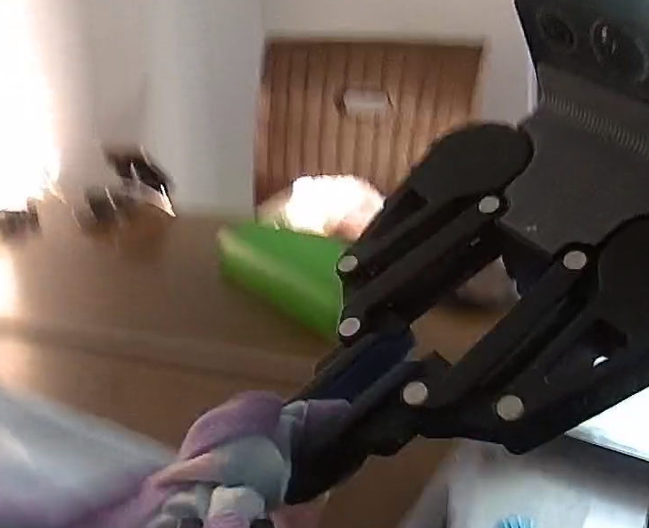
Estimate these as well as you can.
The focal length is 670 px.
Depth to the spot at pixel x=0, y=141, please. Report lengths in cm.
91.3
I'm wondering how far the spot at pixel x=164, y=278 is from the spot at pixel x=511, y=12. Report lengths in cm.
96.9
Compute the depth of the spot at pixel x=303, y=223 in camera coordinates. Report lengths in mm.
799
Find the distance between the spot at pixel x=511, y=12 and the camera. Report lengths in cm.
118.4
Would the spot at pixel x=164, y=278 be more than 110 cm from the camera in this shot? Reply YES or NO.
NO.
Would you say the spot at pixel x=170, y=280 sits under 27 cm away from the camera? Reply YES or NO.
NO.
